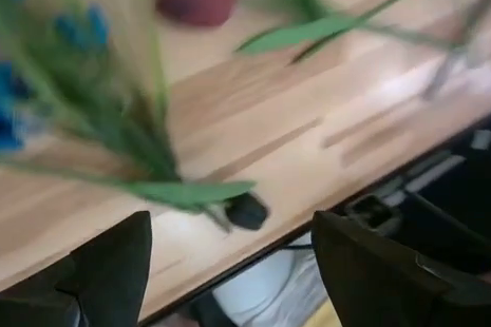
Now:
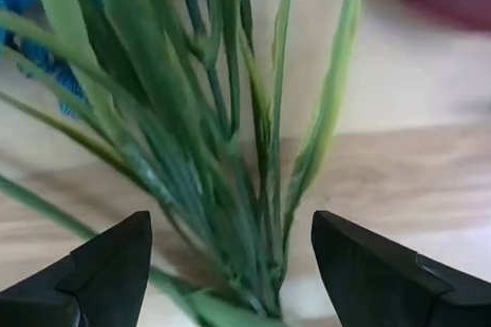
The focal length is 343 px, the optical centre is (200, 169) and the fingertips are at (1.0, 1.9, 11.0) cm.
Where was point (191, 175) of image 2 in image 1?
[110, 129]
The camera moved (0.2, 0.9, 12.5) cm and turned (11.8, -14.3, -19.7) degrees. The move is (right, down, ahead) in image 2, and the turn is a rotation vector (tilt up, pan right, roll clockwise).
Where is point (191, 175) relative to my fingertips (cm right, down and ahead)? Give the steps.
In image 1: (110, 129)
Lens distortion: small, but there's too little parallax to triangulate reliably
Estimated depth ≈ 12.5 cm
Right of the camera = (x - centre x) × depth / focal length = (191 - 200) × 12.5 / 343 = -0.3 cm
Down from the camera = (y - centre y) × depth / focal length = (175 - 169) × 12.5 / 343 = 0.2 cm
From the fingertips = (right, down, depth) - fingertips = (-0.3, 0.2, 12.5) - (1.0, 1.9, 11.0) = (-1.3, -1.7, 1.5) cm
Between the fingers? no
